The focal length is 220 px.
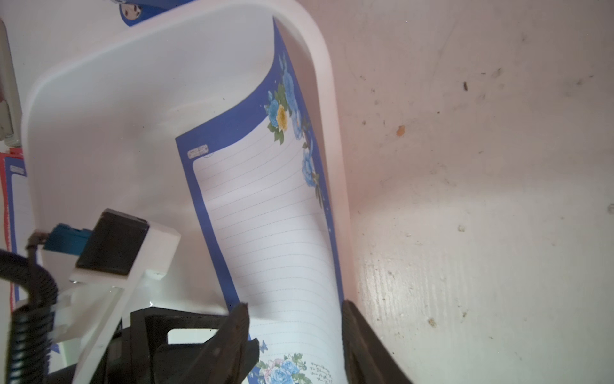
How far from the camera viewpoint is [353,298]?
0.11 m

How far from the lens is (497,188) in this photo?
14.5 cm

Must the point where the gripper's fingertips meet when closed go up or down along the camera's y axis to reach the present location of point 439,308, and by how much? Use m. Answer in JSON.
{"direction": "down", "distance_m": 0.031}

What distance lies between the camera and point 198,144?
20.7cm

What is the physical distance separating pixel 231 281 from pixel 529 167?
0.25m

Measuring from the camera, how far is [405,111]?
0.16 meters

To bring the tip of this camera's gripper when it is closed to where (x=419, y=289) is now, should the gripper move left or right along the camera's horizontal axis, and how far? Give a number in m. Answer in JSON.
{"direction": "right", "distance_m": 0.094}

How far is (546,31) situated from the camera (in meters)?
0.13

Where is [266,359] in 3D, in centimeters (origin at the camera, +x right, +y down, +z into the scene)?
(-3.0, 15.3, 21.0)

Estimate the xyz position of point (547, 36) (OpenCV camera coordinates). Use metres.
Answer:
(0.153, -0.089, 0.131)

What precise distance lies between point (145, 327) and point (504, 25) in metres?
0.31

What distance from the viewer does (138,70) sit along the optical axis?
6.30 inches

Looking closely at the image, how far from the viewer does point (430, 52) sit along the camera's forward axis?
5.86 inches

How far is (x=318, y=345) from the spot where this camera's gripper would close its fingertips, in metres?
0.12

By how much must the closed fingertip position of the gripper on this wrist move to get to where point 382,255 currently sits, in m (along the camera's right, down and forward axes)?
(0.067, -0.004, 0.074)

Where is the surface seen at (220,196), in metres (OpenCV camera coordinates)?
(-0.073, 0.005, 0.206)

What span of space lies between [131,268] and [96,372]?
54 mm

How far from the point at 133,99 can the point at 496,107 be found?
0.28 metres

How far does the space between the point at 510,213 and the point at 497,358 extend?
99 mm

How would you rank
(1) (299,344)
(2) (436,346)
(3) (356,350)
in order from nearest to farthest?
1. (3) (356,350)
2. (2) (436,346)
3. (1) (299,344)

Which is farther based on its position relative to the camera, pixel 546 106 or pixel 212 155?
pixel 212 155

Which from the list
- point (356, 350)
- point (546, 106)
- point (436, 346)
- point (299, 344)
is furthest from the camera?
point (299, 344)

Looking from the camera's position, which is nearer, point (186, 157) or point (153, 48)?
point (153, 48)

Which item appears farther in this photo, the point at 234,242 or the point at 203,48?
the point at 234,242

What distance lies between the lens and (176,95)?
7.63 inches

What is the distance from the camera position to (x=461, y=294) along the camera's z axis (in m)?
0.16

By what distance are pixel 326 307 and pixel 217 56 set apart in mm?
204
